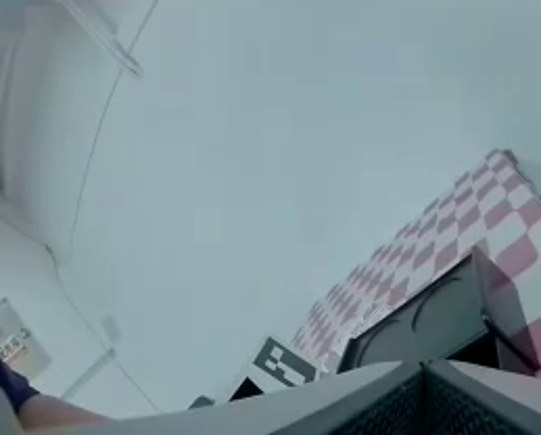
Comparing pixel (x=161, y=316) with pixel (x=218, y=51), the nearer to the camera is pixel (x=218, y=51).
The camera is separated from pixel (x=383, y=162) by 101 centimeters.
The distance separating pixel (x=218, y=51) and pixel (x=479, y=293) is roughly 124 centimeters.
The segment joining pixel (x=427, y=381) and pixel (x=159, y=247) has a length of 176 centimeters.
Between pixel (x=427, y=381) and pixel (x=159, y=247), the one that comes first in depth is pixel (x=427, y=381).
